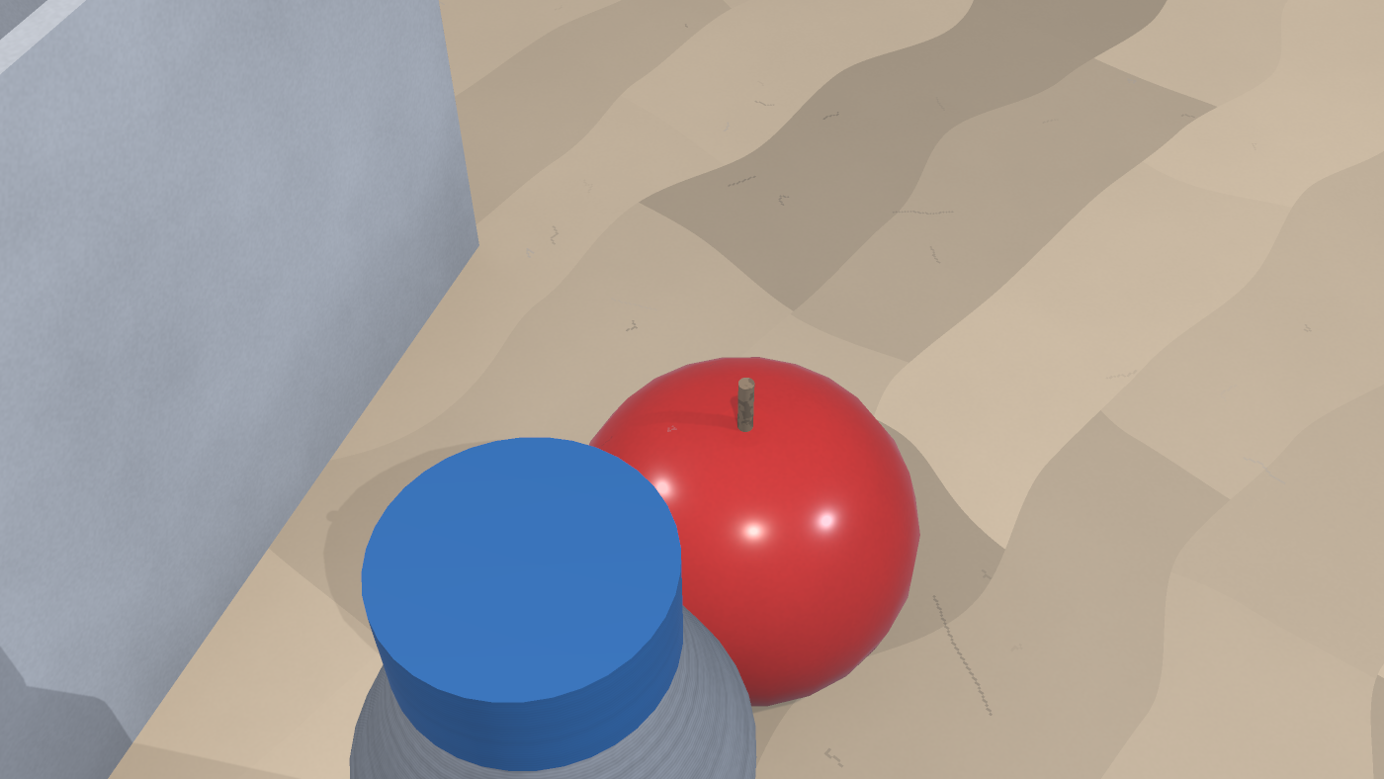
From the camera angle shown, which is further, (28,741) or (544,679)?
(28,741)

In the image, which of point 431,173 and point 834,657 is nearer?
point 834,657

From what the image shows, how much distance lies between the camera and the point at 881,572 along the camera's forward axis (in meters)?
0.224

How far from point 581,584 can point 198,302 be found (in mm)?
130

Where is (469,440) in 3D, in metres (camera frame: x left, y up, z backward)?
(0.047, -0.011, -0.295)

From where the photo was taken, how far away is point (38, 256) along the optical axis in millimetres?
196

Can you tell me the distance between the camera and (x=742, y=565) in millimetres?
216

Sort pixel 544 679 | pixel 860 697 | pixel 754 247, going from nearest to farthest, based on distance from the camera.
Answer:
pixel 544 679 < pixel 860 697 < pixel 754 247

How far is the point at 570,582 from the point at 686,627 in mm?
24

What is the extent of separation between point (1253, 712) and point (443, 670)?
0.587ft

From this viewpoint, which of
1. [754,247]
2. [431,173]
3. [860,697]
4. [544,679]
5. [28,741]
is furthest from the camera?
[754,247]

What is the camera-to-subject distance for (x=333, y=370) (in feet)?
0.931

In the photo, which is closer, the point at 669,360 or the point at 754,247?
the point at 669,360

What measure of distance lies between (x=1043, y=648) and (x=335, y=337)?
0.489 ft

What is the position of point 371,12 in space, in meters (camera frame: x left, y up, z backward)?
(0.059, 0.070, -0.262)

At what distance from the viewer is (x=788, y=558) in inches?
8.51

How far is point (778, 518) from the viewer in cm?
21.7

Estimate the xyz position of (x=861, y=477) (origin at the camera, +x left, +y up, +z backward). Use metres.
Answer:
(-0.027, -0.014, -0.224)

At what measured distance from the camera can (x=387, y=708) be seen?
145mm

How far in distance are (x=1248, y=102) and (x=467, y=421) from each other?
0.722 feet

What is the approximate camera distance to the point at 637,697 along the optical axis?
0.132m

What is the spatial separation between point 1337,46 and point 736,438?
0.253 metres

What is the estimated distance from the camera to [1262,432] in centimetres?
29.4
